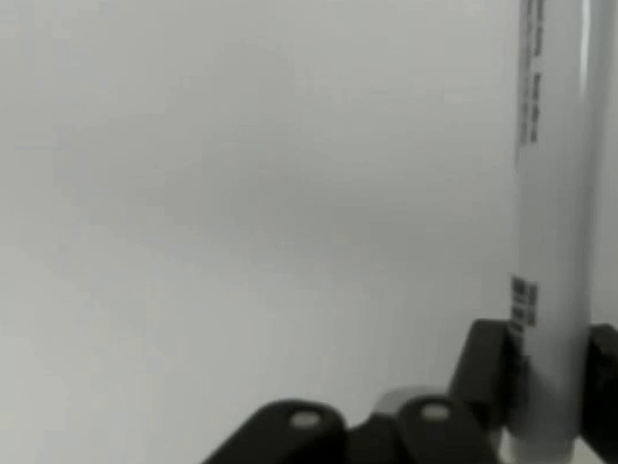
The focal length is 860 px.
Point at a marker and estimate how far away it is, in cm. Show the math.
Location: (556, 16)
Edges: (515, 157), (597, 161)
Size in the image = sqrt((597 - 515)^2 + (161 - 157)^2) = 82 px
Physical size ≈ 1.4 cm
Depth = focal length * physical size / size in the image = 860 * 1.4 / 82 = 14.7 cm
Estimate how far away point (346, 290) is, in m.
0.275
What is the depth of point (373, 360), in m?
0.279
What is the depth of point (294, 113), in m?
0.265
